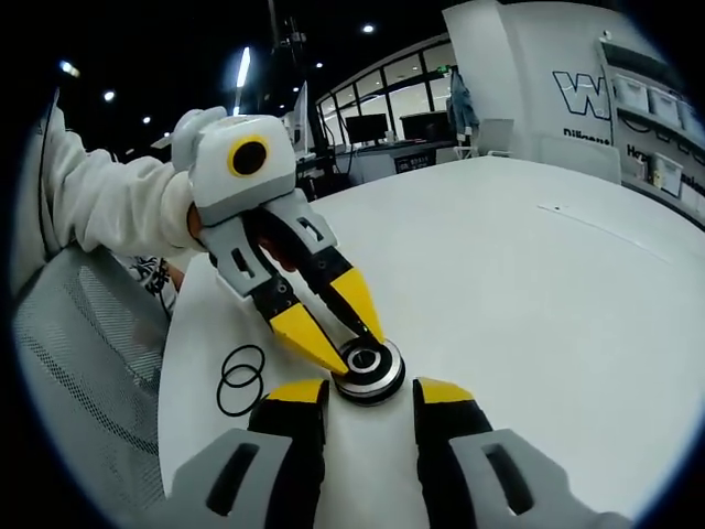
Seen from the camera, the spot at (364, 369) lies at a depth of 12 cm.
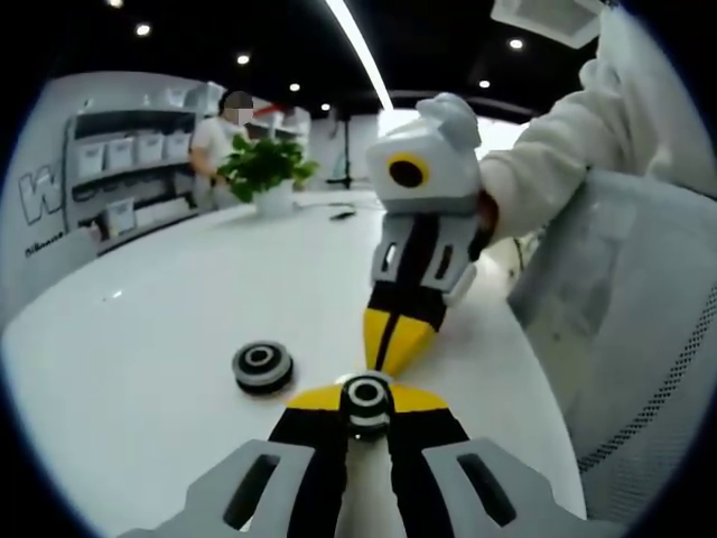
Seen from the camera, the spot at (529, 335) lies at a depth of 22 cm.
